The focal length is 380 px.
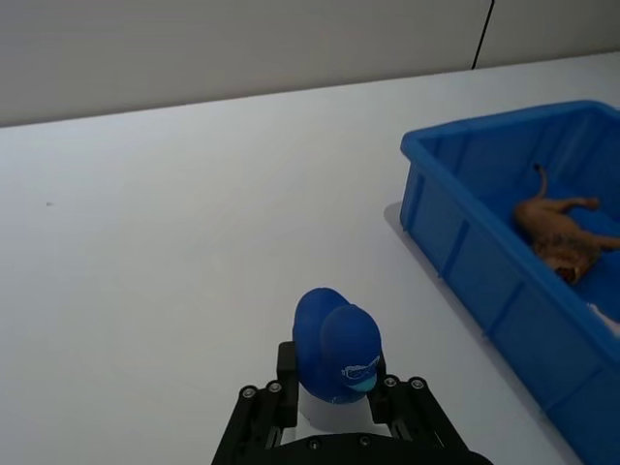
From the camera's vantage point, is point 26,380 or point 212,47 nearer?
point 26,380

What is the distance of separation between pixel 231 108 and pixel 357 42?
0.173 m

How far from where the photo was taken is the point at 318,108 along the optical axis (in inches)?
16.57

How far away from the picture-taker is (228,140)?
36.6 cm

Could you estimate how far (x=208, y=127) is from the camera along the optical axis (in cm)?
38.2

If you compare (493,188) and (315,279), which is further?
(493,188)

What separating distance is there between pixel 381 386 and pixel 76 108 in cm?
40.9

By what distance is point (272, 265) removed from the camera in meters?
0.262

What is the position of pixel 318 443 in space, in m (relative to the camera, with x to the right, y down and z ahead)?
(0.002, 0.075, 0.132)

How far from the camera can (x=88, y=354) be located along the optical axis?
0.694ft

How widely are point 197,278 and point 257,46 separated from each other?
0.286 metres

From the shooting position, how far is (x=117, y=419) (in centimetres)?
18.9

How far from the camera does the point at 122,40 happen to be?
1.228 ft

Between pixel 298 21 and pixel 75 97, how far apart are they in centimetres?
24.9

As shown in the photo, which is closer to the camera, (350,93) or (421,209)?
(421,209)

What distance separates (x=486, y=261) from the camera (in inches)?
8.07

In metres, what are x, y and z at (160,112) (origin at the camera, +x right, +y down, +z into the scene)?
(-0.159, -0.120, 0.400)

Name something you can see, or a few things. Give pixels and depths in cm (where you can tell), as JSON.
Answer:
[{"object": "brown doll", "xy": [561, 227], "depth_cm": 24.7}, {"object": "blue toy", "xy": [336, 344]}, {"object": "box", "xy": [483, 261], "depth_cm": 20.8}]
